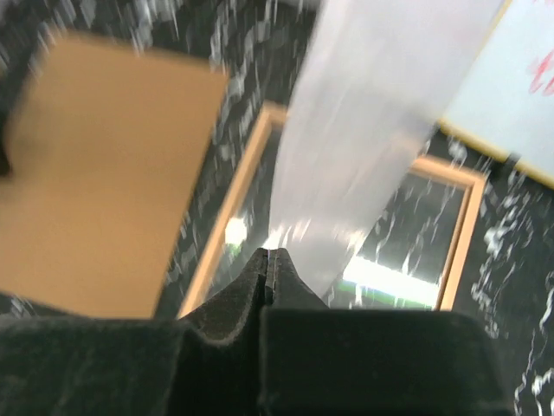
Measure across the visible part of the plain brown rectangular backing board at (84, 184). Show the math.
Real span ≈ 40.7 cm
Edge pixels: (46, 304), (129, 46)
Span in the image = √((129 - 46)² + (304 - 46)²) = 271 px
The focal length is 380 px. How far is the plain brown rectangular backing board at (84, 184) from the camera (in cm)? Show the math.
Distance = focal length · real span / span in the image = 380 · 40.7 / 271 = 57.1 cm
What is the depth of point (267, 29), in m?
0.596
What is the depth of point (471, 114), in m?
0.516
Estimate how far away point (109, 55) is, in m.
0.592
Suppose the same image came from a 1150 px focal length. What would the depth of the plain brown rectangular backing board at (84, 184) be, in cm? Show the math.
Distance = focal length · real span / span in the image = 1150 · 40.7 / 271 = 172.7 cm
